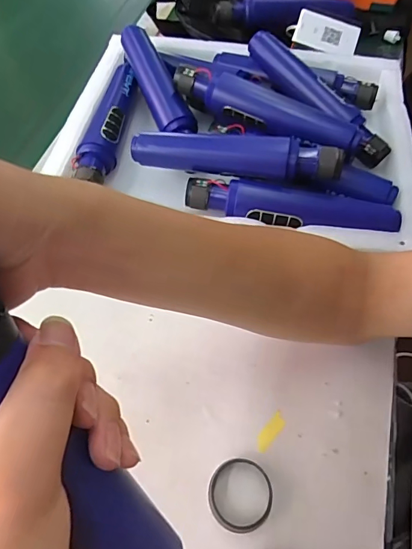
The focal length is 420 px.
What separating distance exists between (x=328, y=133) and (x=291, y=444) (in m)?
0.27

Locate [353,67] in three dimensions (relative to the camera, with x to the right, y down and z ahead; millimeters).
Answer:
(177, -248, 488)

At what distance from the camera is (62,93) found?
107.5 cm

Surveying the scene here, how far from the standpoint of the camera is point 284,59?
43.3 centimetres

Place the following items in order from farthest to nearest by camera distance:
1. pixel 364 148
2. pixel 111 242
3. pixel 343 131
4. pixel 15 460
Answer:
1. pixel 364 148
2. pixel 343 131
3. pixel 111 242
4. pixel 15 460

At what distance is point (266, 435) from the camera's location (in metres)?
0.32

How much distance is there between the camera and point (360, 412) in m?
0.33

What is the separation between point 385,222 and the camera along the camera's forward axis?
14.30 inches

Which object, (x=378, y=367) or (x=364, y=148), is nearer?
(x=378, y=367)

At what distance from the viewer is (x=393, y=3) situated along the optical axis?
62.0 centimetres

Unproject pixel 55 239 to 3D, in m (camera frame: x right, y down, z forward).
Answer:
(-0.060, -0.014, 0.168)

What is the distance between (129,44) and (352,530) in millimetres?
494

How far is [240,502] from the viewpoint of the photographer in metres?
0.29

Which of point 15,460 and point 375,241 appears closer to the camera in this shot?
point 15,460

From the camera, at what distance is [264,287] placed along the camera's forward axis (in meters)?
0.25

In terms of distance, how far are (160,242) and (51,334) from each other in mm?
75

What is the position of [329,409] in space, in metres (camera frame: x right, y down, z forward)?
(0.095, 0.103, 0.329)

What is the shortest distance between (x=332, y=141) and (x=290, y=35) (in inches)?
11.00

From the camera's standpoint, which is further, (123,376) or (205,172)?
(205,172)

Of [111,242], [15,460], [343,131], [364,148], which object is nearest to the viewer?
[15,460]

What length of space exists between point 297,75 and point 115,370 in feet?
1.12

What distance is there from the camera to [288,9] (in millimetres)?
542

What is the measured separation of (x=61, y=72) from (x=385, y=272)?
1.03 metres
